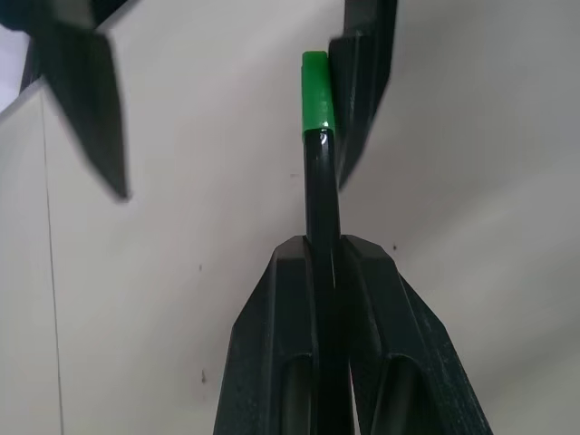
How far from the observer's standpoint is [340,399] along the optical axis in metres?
0.073

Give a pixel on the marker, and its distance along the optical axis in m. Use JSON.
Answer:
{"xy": [319, 208], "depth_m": 0.095}

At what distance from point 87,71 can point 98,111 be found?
0.037ft

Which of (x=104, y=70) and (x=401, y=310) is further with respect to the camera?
(x=104, y=70)

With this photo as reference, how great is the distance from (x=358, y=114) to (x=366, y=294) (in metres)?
0.058

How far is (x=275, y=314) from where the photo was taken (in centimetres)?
6.3

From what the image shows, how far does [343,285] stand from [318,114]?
0.053 m

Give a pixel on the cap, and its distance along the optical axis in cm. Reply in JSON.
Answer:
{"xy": [316, 93], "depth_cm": 11.0}

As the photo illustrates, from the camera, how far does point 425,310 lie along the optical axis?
6.7 cm

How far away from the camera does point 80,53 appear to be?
0.330ft

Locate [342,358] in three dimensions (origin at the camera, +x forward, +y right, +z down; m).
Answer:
(0.076, 0.011, 0.030)

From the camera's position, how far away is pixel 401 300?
0.066 metres

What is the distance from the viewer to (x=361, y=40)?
0.318ft

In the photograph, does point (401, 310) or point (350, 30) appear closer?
point (401, 310)

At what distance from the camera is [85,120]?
0.101 m

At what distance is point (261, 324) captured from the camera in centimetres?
6.6

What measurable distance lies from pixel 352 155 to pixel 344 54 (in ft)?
0.095

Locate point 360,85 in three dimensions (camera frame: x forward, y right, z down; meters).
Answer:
(0.100, 0.020, -0.038)
